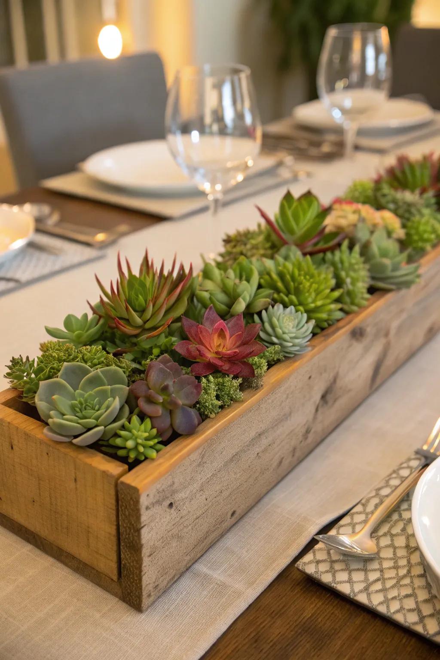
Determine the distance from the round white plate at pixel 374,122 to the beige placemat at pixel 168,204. ~0.48 m
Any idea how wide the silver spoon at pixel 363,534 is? ~0.03 m
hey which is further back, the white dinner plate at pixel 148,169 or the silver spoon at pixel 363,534 the white dinner plate
